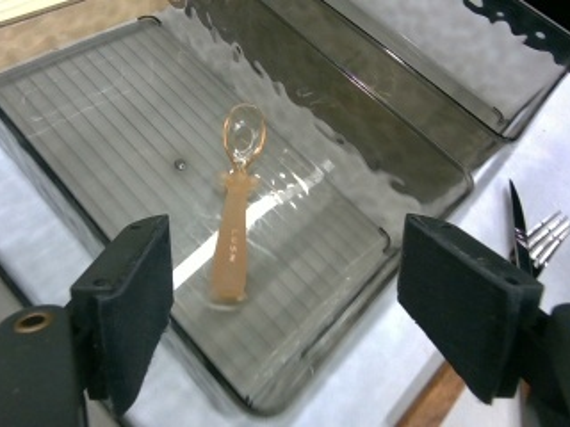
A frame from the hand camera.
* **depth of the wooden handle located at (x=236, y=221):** 8.9 in.
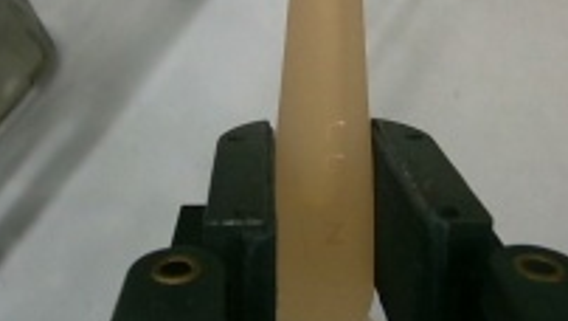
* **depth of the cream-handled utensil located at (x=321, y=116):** 3.2 in.
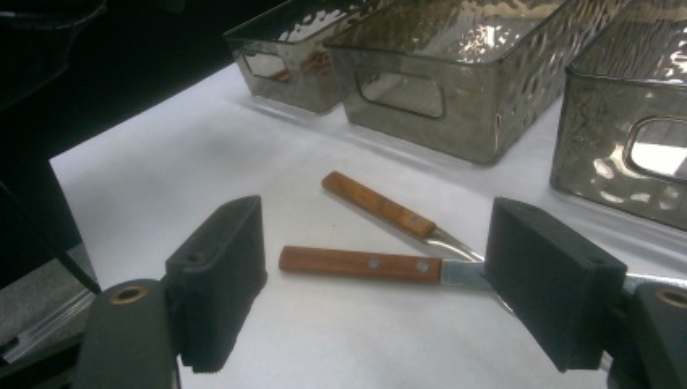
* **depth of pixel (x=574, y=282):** 2.7 in.
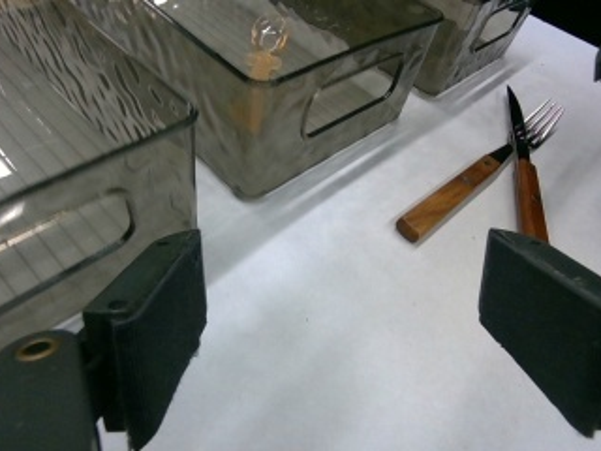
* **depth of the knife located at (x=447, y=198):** 9.6 in.
